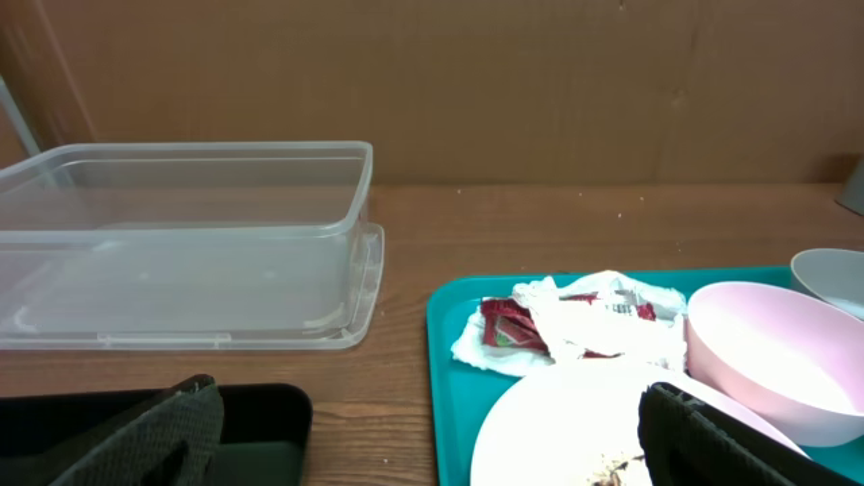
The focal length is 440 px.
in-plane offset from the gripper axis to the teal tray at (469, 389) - Right 2 centimeters; down 15 centimeters
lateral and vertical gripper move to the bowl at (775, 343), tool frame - Right 25 centimeters; down 13 centimeters
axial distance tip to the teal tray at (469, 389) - 16 centimeters
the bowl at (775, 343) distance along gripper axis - 19 centimeters
